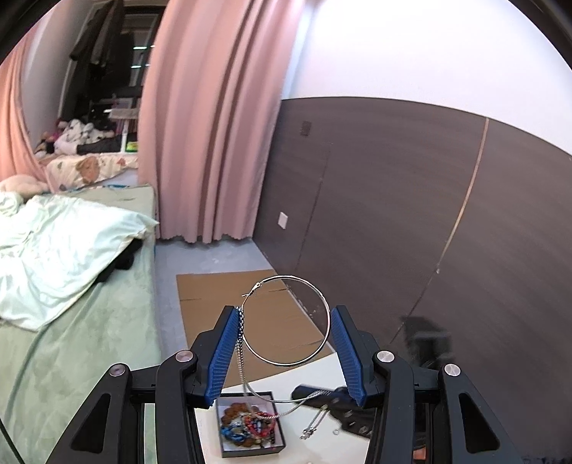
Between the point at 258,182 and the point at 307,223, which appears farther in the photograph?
the point at 258,182

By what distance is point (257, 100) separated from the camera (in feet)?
4.70

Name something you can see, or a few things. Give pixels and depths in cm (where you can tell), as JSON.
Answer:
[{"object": "white tabletop", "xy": [320, 451], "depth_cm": 28.7}, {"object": "large thin silver hoop earring", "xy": [286, 320]}]

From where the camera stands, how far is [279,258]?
5.230 ft

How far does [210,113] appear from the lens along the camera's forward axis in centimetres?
130.7

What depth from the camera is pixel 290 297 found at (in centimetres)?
140.7

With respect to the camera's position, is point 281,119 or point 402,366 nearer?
point 402,366

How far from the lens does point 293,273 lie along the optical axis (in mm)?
1441

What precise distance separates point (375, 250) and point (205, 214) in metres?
1.17

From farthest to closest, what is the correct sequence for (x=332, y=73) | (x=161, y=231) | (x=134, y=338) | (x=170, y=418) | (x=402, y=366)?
(x=161, y=231) > (x=332, y=73) > (x=134, y=338) > (x=402, y=366) > (x=170, y=418)

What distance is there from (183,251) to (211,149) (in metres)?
0.75

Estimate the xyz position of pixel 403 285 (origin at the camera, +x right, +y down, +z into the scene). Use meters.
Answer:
(0.439, 0.194, 0.787)

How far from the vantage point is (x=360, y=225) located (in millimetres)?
989

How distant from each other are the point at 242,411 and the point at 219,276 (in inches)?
46.14

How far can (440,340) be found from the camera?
0.13m

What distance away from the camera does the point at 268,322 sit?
3.838 ft

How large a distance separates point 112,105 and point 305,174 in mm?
1926

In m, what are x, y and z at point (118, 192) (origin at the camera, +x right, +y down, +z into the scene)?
(-1.035, -0.270, 1.178)
